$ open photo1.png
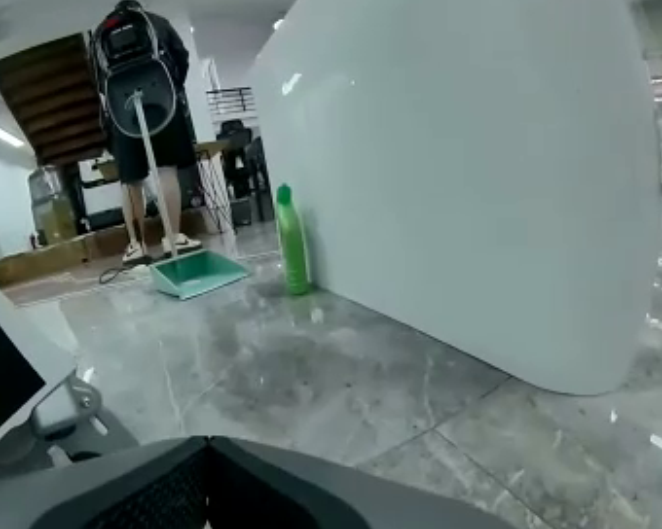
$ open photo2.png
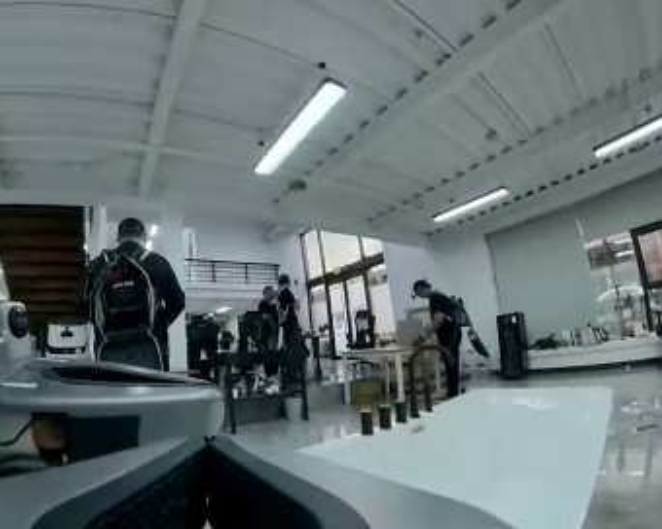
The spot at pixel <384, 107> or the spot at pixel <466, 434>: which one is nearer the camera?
spot at pixel <466, 434>
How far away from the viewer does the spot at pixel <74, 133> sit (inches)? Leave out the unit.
74.0
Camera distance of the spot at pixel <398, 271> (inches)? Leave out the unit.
232.3
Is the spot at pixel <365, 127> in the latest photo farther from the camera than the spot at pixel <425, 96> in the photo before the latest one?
yes
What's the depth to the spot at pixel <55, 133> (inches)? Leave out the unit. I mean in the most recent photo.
69.7
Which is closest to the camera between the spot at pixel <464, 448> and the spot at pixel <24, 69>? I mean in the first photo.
spot at pixel <464, 448>
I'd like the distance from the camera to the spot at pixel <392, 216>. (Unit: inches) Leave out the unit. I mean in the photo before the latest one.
17.9
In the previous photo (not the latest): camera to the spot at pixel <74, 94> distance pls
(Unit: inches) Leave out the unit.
106.7
